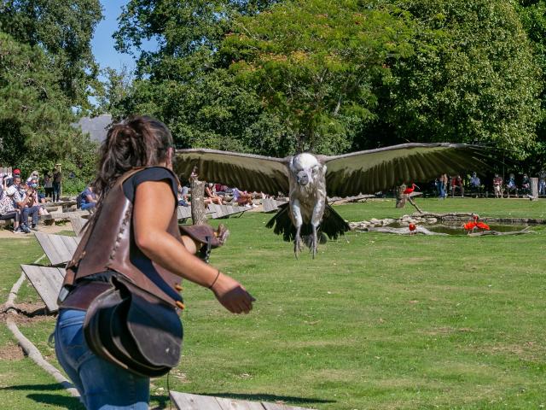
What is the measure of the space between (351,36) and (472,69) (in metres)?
16.6

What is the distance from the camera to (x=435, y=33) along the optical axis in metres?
37.2

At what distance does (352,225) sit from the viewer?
82.6 ft

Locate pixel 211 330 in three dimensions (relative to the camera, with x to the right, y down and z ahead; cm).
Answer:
(-72, 146, 1015)

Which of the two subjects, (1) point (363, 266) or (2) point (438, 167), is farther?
(1) point (363, 266)

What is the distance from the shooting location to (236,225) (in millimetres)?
27109

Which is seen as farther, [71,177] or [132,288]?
[71,177]

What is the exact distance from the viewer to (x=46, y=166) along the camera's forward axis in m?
45.1

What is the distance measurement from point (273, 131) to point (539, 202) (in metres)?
12.9

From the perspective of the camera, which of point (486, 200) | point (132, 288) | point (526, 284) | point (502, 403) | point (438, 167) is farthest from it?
point (486, 200)

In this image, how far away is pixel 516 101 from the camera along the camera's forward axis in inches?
1848

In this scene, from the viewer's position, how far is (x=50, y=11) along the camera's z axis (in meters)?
52.1

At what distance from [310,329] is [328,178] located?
1.81 metres

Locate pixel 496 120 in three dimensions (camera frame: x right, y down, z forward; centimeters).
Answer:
(1192, -449, 4641)

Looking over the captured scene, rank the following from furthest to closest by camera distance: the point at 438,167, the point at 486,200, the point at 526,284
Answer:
the point at 486,200 → the point at 526,284 → the point at 438,167

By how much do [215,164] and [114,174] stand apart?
605cm

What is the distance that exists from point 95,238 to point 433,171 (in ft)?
20.3

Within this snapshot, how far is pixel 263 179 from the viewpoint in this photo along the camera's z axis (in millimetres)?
9961

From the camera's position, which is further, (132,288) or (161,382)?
(161,382)

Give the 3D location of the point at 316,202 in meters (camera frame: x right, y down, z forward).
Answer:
(0.43, -0.03, 8.70)

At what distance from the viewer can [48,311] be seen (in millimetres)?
10742

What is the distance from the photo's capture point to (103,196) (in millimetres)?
3703

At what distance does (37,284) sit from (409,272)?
755cm
